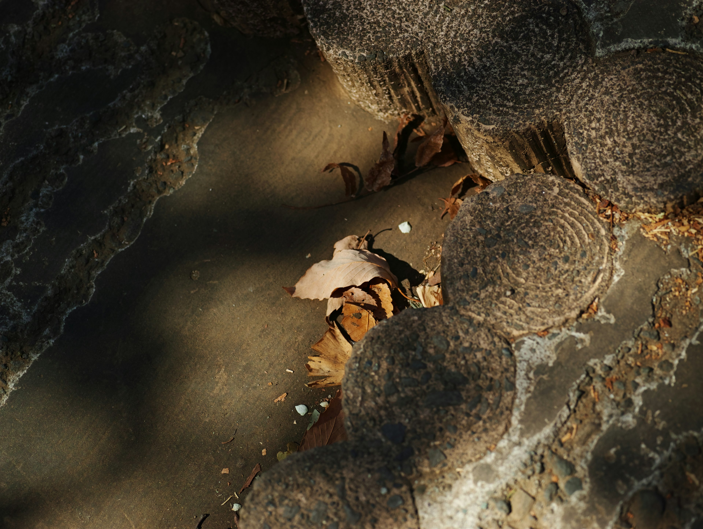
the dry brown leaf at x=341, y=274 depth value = 45.5 centimeters
